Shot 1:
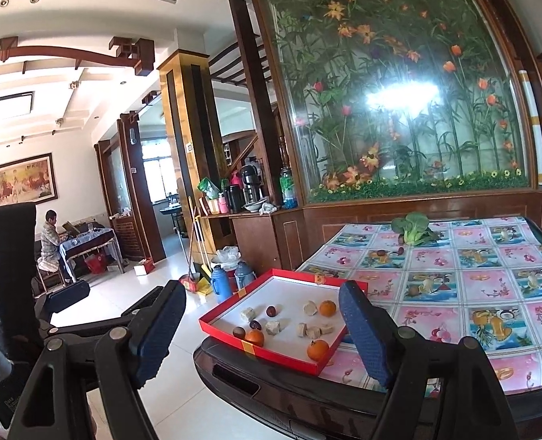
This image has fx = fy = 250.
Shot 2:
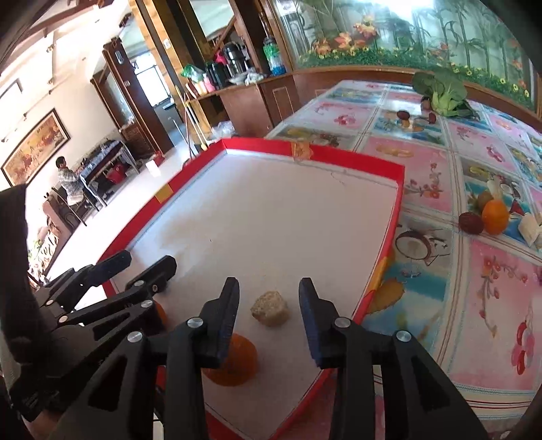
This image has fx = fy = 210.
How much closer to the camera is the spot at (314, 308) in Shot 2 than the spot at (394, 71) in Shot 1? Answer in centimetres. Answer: 118 cm.
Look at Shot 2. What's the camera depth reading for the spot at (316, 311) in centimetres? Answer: Around 9 cm.
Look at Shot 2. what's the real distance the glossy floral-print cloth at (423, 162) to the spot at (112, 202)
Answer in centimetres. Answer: Around 349 cm.
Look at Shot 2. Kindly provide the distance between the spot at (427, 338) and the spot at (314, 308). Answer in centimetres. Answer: Around 9 cm.
